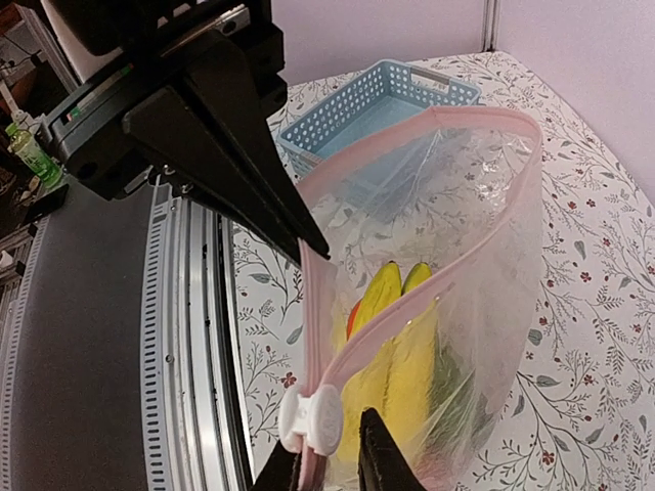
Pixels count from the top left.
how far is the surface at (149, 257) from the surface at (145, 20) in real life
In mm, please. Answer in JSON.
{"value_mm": 510}

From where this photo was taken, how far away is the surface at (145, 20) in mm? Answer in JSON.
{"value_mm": 81}

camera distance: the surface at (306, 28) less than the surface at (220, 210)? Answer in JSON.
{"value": false}

